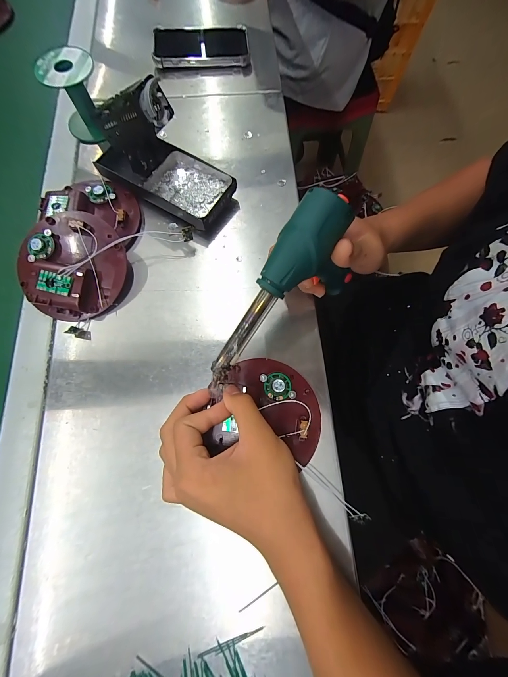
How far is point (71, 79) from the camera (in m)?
0.31
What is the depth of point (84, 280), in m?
0.27
